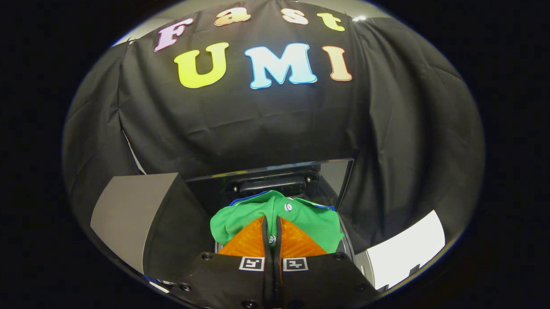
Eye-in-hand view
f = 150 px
Tell me: the washing machine @ (x=342, y=247) or the black booth cloth @ (x=254, y=124), which is nearer the camera?
Answer: the washing machine
What's the distance to point (x=310, y=174) from the camera position in centimeters? Round it.
Answer: 28 cm
How far are the washing machine @ (x=342, y=247) and the black booth cloth @ (x=254, y=124) from each other in centimeters? Round it.
Answer: 74 cm
Report the depth value at point (x=200, y=91). [centimeters] Round it.
Answer: 64 cm
what is distance of point (x=380, y=191) to the camera
[centimeters] Round it.
Answer: 74 cm
From where this photo was taken, how far away is point (x=356, y=242) in centimeters? Round it.
Answer: 82 cm
